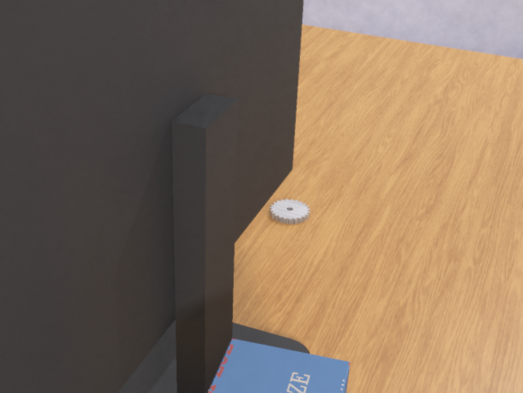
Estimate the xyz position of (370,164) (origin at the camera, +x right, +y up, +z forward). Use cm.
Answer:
(15.4, 4.6, 109.0)

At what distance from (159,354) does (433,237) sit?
0.381 m

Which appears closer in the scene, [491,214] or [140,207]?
[140,207]

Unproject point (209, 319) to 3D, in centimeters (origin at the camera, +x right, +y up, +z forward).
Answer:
(-4.0, -9.4, 59.1)

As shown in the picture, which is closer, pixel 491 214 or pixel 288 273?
pixel 288 273

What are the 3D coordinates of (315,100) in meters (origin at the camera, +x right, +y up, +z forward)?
(0.091, 0.160, 1.288)

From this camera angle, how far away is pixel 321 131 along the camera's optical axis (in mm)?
1180

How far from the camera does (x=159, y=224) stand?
532 millimetres

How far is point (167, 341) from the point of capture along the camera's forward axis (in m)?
0.728

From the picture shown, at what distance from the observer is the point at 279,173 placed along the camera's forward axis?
2.559 ft

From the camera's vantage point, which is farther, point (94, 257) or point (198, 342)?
point (198, 342)

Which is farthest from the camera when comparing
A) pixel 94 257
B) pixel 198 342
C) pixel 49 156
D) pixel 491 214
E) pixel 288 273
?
pixel 491 214

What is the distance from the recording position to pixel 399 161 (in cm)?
110.0

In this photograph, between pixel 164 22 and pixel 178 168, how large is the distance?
101 millimetres

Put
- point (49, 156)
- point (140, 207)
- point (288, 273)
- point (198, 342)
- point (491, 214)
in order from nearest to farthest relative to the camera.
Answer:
point (49, 156), point (140, 207), point (198, 342), point (288, 273), point (491, 214)

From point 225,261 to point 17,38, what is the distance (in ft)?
0.951

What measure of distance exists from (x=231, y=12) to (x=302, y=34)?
104.5 centimetres

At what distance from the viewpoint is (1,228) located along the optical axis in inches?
14.31

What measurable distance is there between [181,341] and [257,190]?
179 mm

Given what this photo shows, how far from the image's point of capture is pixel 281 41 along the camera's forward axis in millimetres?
696

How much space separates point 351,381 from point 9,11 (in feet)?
1.591

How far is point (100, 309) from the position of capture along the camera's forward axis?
18.70 inches

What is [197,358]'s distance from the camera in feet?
1.977
